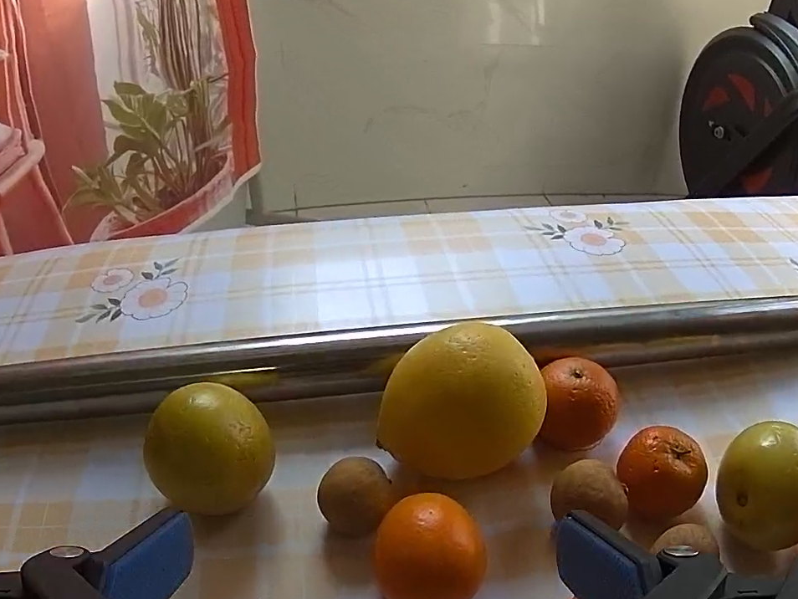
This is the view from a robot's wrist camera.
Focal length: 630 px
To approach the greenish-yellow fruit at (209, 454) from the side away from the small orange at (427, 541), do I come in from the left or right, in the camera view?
left
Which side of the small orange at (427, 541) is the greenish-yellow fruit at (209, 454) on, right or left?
left
